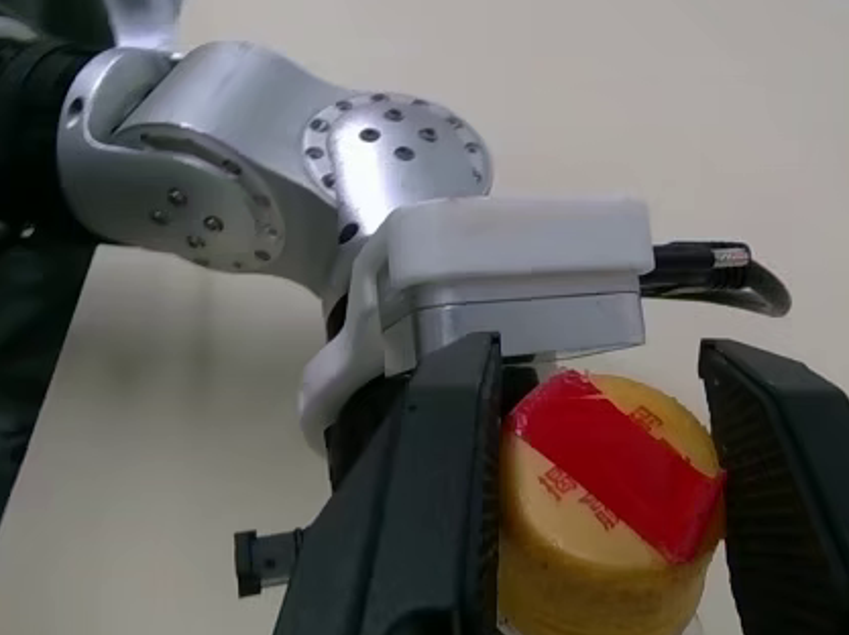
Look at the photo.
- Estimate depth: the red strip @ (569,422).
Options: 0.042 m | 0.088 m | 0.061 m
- 0.088 m
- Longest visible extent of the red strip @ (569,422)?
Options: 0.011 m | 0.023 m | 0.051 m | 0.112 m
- 0.023 m
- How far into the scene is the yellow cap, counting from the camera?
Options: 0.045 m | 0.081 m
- 0.081 m
